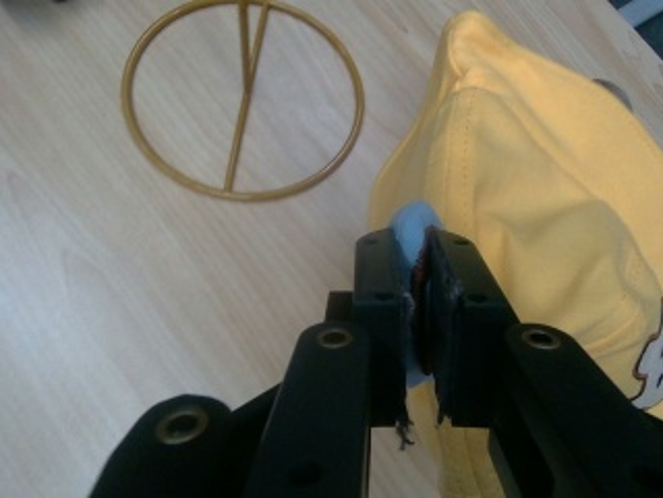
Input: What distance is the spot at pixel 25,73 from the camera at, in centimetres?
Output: 30.1
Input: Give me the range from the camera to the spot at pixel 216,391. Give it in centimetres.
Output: 26.3
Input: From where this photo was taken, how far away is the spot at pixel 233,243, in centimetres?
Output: 28.6
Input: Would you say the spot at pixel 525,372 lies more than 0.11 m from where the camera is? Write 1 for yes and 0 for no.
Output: 0
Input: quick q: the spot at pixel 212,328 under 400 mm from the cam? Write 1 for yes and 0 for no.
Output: 1
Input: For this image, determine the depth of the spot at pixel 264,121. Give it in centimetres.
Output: 31.1
